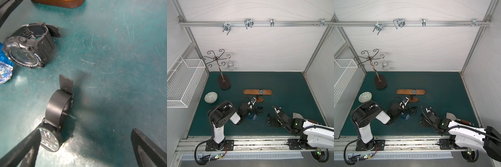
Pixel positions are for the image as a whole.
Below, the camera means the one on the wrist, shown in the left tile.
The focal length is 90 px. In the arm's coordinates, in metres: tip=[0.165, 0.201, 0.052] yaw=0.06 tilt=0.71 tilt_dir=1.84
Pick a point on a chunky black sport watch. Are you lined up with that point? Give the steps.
Chunky black sport watch: at (29, 49)
Where the gripper would land if lowered straight down: (90, 125)
Gap right in the picture ≈ -0.076 m
Gap up in the picture ≈ 0.095 m
Picture right, in the arm's axes = (cos(yaw), sin(yaw)) = (cos(0.06), sin(0.06)) = (0.998, 0.060)
Picture up, in the arm's axes = (-sin(yaw), cos(yaw)) = (-0.060, 0.998)
Move = gap right × picture right + gap up × picture up = -0.076 × (0.998, 0.060) + 0.095 × (-0.060, 0.998) = (-0.082, 0.090) m
New position = tip + move = (0.165, 0.201) + (-0.082, 0.090) = (0.083, 0.291) m
Length of the move = √((-0.082)² + 0.090²) = 0.122 m
Lined up (within 0.02 m)? 0.122 ≥ 0.02, so no
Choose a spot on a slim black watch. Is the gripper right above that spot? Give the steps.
Slim black watch: at (58, 109)
Where the gripper would land if lowered straight down: (90, 125)
Gap right in the picture ≈ -0.035 m
Gap up in the picture ≈ 0.022 m
Picture right, in the arm's axes = (cos(yaw), sin(yaw)) = (cos(0.06), sin(0.06)) = (0.998, 0.060)
Picture up, in the arm's axes = (-sin(yaw), cos(yaw)) = (-0.060, 0.998)
Move = gap right × picture right + gap up × picture up = -0.035 × (0.998, 0.060) + 0.022 × (-0.060, 0.998) = (-0.036, 0.020) m
New position = tip + move = (0.165, 0.201) + (-0.036, 0.020) = (0.129, 0.221) m
Length of the move = √((-0.036)² + 0.020²) = 0.041 m
Lined up (within 0.02 m)? 0.041 ≥ 0.02, so no
